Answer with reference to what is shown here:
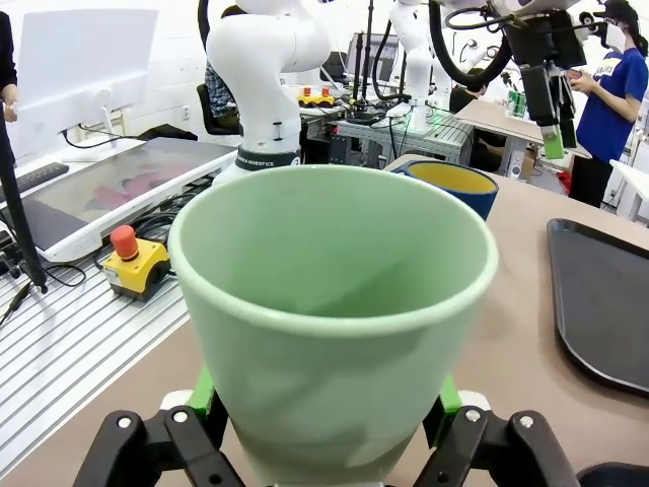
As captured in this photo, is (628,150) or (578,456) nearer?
(578,456)

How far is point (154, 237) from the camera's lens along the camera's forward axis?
0.643m

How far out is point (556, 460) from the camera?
0.067 meters

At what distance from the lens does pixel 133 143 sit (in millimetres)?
1030

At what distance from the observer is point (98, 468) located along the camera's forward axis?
0.211 feet

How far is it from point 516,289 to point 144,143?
1106 mm

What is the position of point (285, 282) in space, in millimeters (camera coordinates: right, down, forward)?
(-14, 11, 130)

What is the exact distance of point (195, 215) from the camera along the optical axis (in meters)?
0.091

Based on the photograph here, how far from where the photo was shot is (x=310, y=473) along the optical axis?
0.302 feet

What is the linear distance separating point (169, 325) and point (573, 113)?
62.6cm

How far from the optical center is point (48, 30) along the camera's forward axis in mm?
596

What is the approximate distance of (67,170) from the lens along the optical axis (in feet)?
2.740

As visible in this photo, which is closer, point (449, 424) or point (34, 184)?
point (449, 424)

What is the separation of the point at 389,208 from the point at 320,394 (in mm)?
69

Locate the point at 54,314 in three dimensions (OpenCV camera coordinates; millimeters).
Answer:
(-426, 96, 456)

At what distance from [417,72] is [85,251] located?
59.60 inches

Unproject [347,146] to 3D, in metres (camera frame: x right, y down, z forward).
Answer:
(0.107, -0.528, 1.766)

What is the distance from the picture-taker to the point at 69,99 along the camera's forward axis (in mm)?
789

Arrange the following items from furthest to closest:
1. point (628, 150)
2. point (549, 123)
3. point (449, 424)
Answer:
point (628, 150) → point (549, 123) → point (449, 424)

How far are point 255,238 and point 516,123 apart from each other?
1.753 metres

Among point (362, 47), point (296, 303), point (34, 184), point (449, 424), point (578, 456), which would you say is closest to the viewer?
point (449, 424)

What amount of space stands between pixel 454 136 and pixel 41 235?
1683mm

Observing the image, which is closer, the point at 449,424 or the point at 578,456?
the point at 449,424
